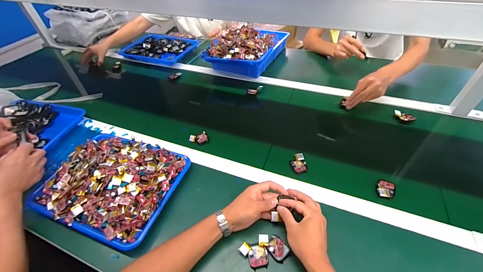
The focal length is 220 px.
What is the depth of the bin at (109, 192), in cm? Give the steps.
Opposite edges: (29, 206), (190, 162)
Real size ≈ 41.0 cm
Size in pixels = √((190 - 29)² + (206 - 162)²) = 167 px
Distance = focal length × real size / size in pixels = 220 × 41.0 / 167 = 54.0 cm
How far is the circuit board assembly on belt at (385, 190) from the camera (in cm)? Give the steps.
Opposite edges: (385, 180), (385, 198)
Real size ≈ 4.2 cm
Size in pixels = 198 - 180 = 18 px
Distance = focal length × real size / size in pixels = 220 × 4.2 / 18 = 51.3 cm
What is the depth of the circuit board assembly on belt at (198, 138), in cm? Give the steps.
Opposite edges: (189, 141), (208, 135)
Real size ≈ 6.0 cm
Size in pixels = √((208 - 189)² + (141 - 135)²) = 20 px
Distance = focal length × real size / size in pixels = 220 × 6.0 / 20 = 66.0 cm
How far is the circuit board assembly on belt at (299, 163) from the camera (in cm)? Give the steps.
Opposite edges: (295, 153), (302, 173)
Real size ≈ 5.4 cm
Size in pixels = √((302 - 295)² + (173 - 153)²) = 21 px
Distance = focal length × real size / size in pixels = 220 × 5.4 / 21 = 56.6 cm
